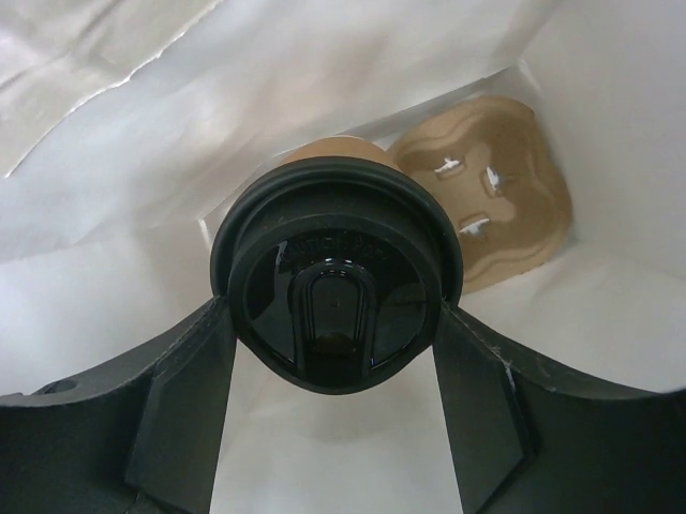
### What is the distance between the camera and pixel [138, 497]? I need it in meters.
About 0.08 meters.

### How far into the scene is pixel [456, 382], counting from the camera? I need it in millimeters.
About 119 millimeters.

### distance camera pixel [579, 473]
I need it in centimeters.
About 6 centimeters.

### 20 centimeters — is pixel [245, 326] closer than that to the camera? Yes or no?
Yes.

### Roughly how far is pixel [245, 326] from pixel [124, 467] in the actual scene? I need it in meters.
About 0.07 meters.

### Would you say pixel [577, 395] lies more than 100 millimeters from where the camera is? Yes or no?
No.

